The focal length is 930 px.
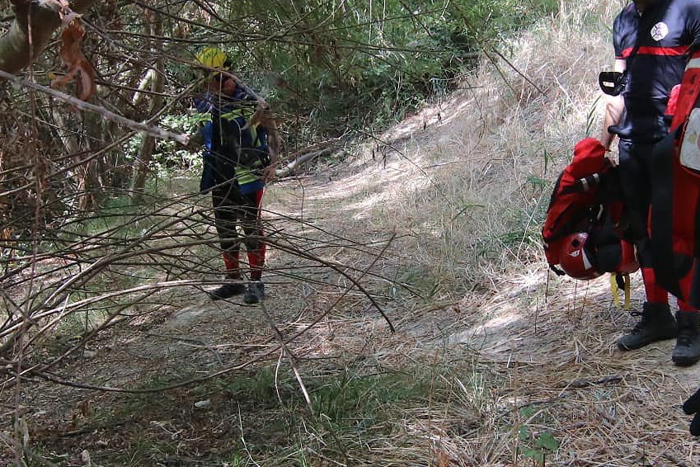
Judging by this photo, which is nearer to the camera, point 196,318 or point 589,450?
point 589,450

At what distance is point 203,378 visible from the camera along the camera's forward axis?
11.8ft

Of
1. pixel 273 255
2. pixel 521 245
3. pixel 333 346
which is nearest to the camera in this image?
pixel 333 346

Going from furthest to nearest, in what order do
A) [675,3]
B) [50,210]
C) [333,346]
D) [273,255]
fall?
[273,255] → [333,346] → [675,3] → [50,210]

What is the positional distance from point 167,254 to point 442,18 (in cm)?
226

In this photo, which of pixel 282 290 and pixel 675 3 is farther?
pixel 282 290

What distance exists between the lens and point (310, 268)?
6.45m

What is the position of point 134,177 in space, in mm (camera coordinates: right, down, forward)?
(-896, -229, 4027)

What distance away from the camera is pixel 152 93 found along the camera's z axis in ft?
10.0

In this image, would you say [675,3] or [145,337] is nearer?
[675,3]

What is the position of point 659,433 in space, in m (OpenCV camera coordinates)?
(1.25, 0.81, 3.63)

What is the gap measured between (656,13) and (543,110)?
5.52m

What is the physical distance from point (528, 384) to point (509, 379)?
13cm

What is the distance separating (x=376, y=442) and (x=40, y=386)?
180 cm

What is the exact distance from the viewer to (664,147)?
175 centimetres

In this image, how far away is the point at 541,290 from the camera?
18.6 ft

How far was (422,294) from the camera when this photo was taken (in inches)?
239

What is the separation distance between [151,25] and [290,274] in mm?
1235

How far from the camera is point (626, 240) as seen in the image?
2000 millimetres

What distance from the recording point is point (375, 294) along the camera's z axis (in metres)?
6.25

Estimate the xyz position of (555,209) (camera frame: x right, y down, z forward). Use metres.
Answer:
(0.46, -0.05, 2.06)

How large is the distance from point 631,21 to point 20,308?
303cm

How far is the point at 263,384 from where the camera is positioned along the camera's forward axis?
14.6 feet
